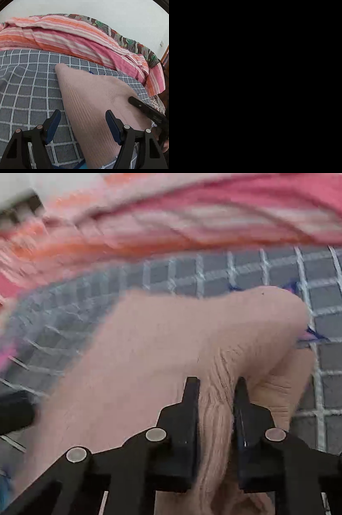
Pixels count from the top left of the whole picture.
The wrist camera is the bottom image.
1. I want to know how far the spot at 125,323 is from the camera.
Approximately 0.265 meters.
2. I want to know how far the spot at 309,250 is from the camera.
Approximately 0.260 meters.
3. I want to know how far the spot at 227,456 is from the camera.
Approximately 0.085 meters.
4. I want to know how far the spot at 84,311 is from the camera.
Approximately 0.421 meters.
5. I want to know how far the spot at 58,233 is from the camera.
Approximately 0.565 meters.
6. I want to know how far the spot at 92,416 is from the camera.
Approximately 0.188 meters.
7. What is the distance between the camera and the spot at 35,303?
Approximately 0.511 meters.
